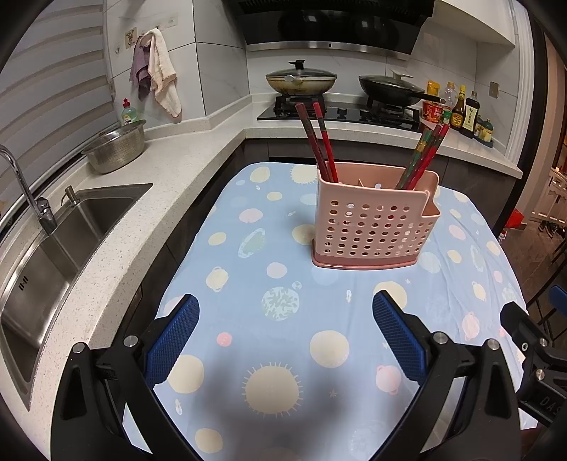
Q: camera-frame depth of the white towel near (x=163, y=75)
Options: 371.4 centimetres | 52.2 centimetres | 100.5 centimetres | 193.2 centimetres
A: 52.2 centimetres
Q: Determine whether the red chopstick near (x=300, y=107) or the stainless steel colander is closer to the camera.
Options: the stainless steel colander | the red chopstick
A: the red chopstick
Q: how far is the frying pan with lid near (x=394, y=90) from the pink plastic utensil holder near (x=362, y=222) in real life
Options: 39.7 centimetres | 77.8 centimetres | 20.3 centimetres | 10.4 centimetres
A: 77.8 centimetres
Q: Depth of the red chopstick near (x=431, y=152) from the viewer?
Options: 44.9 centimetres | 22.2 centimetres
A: 22.2 centimetres
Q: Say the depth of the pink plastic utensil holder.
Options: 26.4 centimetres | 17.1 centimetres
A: 26.4 centimetres
